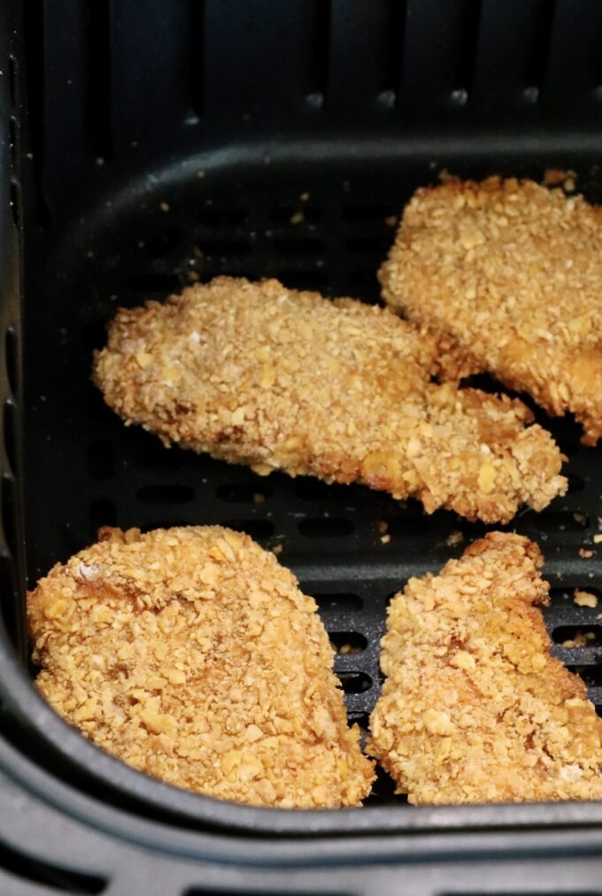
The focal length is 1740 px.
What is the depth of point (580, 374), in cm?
49.4
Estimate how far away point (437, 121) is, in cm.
53.9
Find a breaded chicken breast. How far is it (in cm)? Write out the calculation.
Position in the image: (323, 395)
Edges: (111, 334), (556, 467)
Size in the image = √((556 - 111)² + (467 - 334)²) = 464 px
Real size ≈ 13.0 cm
Depth = focal length · real size / size in the image = 1740 · 13.0 / 464 = 48.8 cm
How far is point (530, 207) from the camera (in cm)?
51.9
